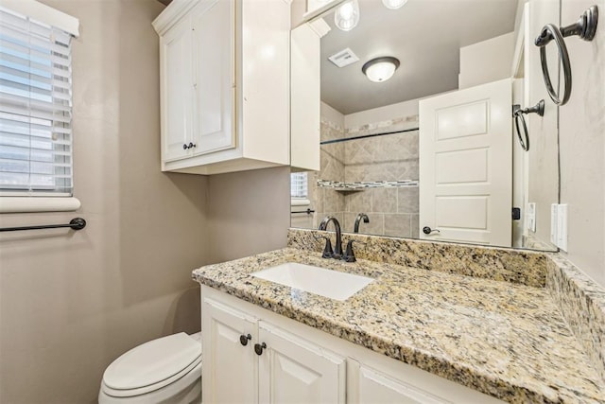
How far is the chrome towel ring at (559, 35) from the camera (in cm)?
50.8
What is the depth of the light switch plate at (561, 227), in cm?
64.2
